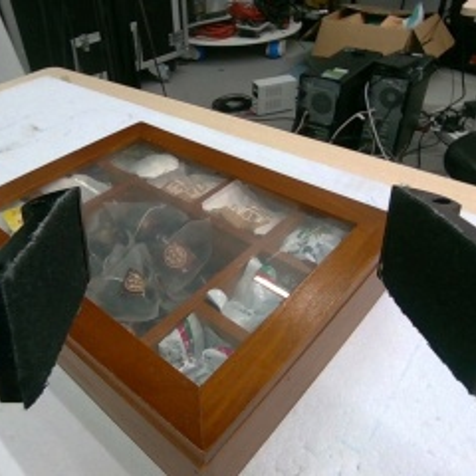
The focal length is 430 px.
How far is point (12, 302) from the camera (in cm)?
7.0
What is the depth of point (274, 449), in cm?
23.0
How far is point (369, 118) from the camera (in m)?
1.579
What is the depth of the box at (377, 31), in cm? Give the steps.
Actual span ≈ 65.6 cm
Opposite edges: (320, 31), (449, 31)
Apparent span = 449 - 320 = 129 px
Depth = focal length * actual span / apparent span = 430 * 65.6 / 129 = 218.7 cm
